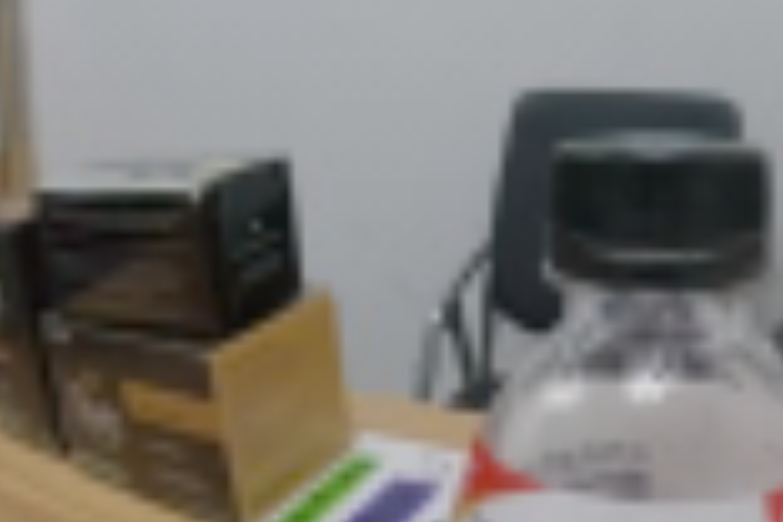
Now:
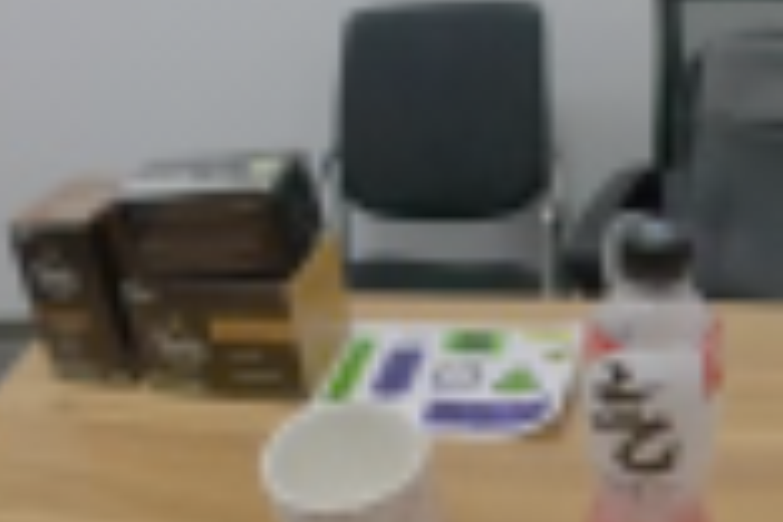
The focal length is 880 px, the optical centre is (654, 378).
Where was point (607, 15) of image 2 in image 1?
out of view
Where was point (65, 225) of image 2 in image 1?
out of view
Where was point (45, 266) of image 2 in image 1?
out of view
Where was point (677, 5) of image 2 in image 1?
out of view
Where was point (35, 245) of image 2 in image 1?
out of view
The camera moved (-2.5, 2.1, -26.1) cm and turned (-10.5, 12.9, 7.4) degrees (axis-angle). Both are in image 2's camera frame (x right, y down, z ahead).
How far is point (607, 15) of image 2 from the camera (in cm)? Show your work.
Match in image 1: out of view, so can't triangulate
Depth ~ 164.2 cm
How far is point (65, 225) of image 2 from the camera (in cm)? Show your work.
Match in image 1: out of view, so can't triangulate
Depth ~ 53.9 cm
